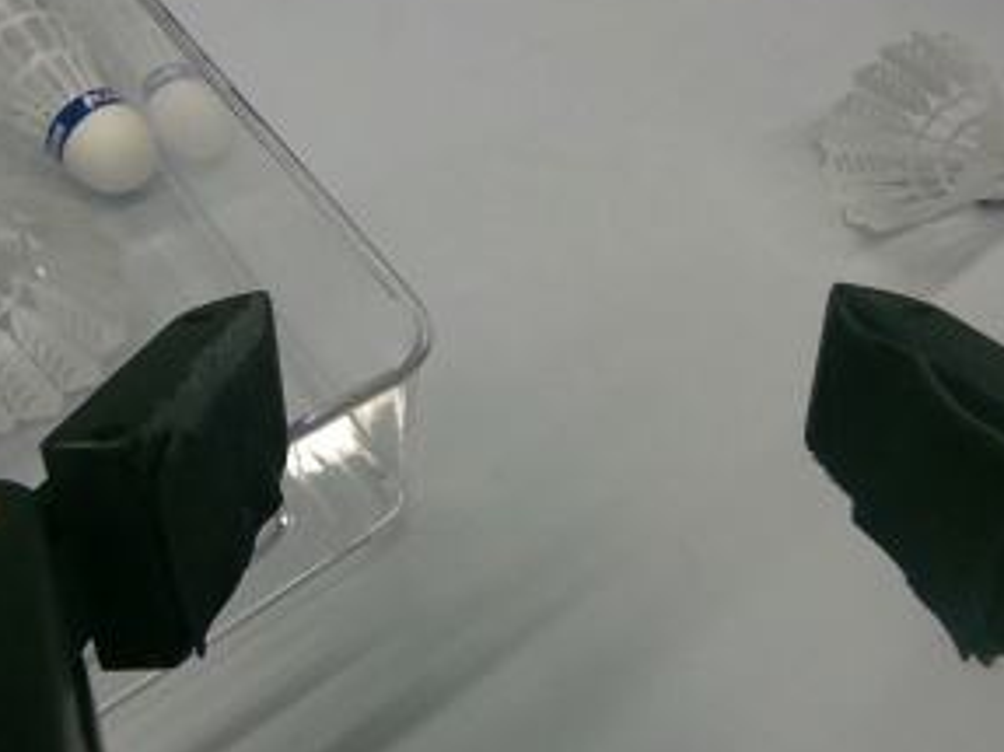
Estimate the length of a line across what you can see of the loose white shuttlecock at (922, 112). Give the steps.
Physical span ~ 6.3 cm
Edge pixels: (905, 42), (948, 212)
Span in pixels = sqrt((948 - 905)**2 + (212 - 42)**2) = 175 px
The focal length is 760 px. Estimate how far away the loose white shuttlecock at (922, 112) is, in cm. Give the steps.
Depth = focal length * physical span / span in pixels = 760 * 6.3 / 175 = 27.4 cm
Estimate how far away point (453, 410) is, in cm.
21.1
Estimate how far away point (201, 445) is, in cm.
8.0
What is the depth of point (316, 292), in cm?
22.6
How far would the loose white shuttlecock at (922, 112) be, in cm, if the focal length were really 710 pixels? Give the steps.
Depth = focal length * physical span / span in pixels = 710 * 6.3 / 175 = 25.6 cm
